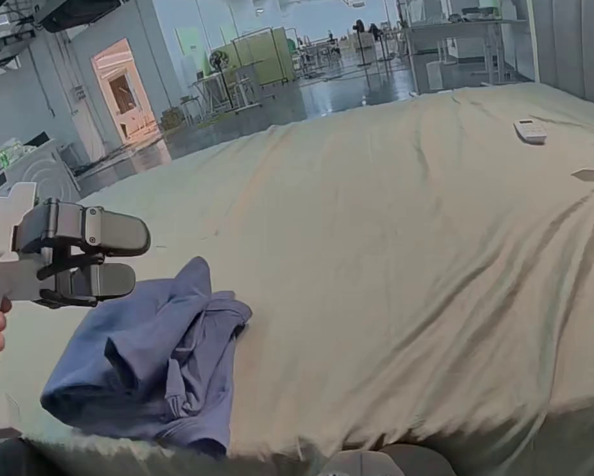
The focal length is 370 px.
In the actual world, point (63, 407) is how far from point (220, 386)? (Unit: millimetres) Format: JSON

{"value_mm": 189}

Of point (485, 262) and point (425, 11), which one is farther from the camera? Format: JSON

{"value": "point (425, 11)"}

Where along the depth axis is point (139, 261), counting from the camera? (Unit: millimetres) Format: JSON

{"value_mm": 622}

